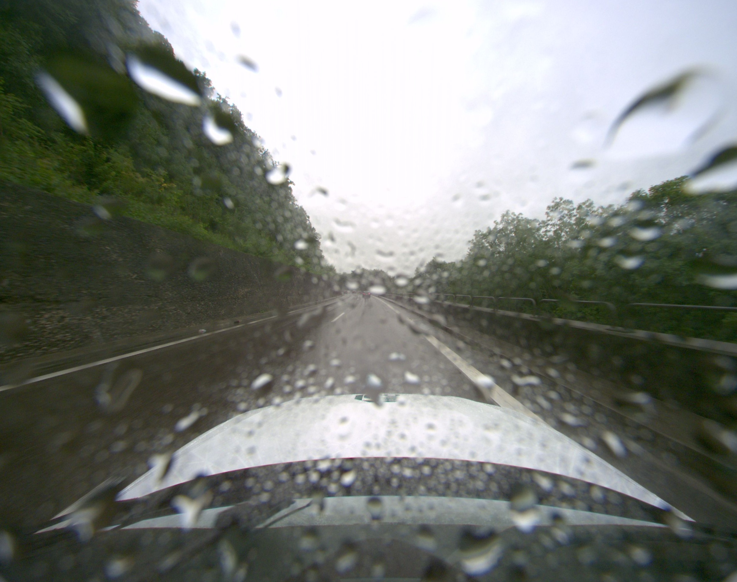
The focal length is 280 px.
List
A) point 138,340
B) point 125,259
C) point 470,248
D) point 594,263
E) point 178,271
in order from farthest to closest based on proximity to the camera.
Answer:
1. point 470,248
2. point 594,263
3. point 178,271
4. point 125,259
5. point 138,340

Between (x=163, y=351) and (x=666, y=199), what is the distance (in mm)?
23068

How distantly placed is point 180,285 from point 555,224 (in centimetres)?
2789

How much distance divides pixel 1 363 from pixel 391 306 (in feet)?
75.7

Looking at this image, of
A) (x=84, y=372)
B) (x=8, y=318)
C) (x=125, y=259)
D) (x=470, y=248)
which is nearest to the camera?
(x=84, y=372)

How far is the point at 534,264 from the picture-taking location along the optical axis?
25801 millimetres

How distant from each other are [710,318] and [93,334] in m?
21.5

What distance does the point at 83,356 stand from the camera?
21.3 feet

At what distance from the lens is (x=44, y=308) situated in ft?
21.7

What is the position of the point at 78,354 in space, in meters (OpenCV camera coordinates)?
(-7.20, 1.57, 6.73)

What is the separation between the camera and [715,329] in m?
10.9

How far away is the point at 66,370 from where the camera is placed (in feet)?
18.2

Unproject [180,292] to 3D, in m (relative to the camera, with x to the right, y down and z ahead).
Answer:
(-7.91, 0.13, 11.27)

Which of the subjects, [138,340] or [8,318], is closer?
[8,318]

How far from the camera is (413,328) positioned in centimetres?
1109

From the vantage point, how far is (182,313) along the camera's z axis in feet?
36.5

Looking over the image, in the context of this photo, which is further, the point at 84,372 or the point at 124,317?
the point at 124,317

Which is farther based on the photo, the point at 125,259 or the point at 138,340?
the point at 125,259

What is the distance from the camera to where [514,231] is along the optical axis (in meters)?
28.0

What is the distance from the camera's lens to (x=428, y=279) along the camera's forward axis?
202 feet

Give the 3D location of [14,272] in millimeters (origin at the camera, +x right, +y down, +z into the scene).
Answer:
(-8114, -379, 6229)

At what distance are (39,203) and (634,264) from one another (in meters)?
21.9

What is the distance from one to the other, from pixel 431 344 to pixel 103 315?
937 cm
